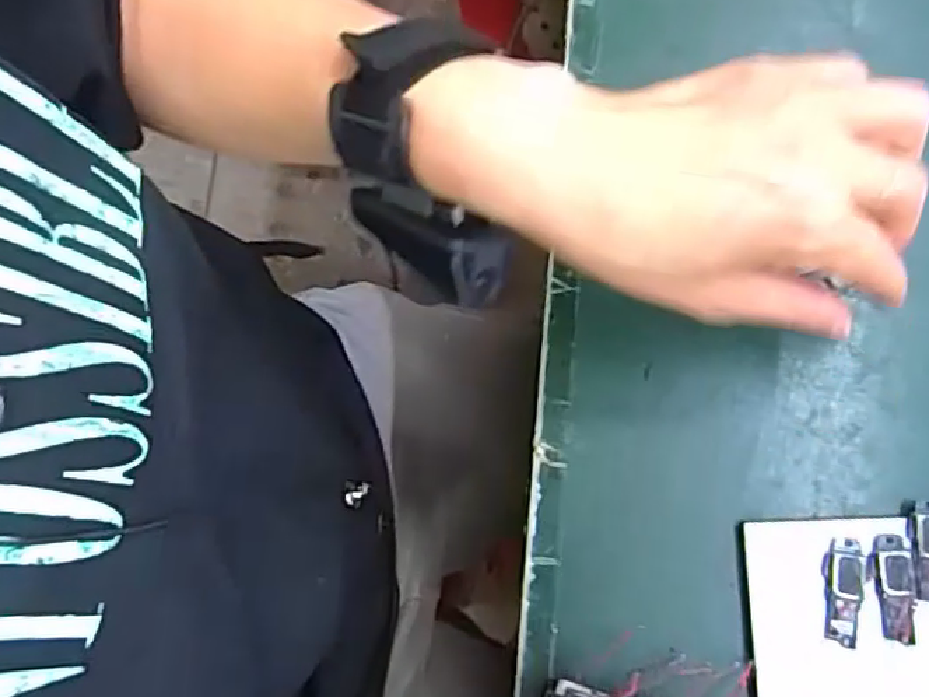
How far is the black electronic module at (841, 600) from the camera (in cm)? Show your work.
Opposite edges: (844, 539), (844, 648)
Actual size ~ 4.2 cm
Size in the image = 648 - 539 = 109 px
Focal length ~ 800 px
Distance = focal length * actual size / size in the image = 800 * 4.2 / 109 = 30.8 cm
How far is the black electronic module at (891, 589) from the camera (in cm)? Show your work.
Opposite edges: (891, 534), (900, 644)
Actual size ~ 4.2 cm
Size in the image = sqrt((900 - 891)**2 + (644 - 534)**2) = 110 px
Distance = focal length * actual size / size in the image = 800 * 4.2 / 110 = 30.5 cm
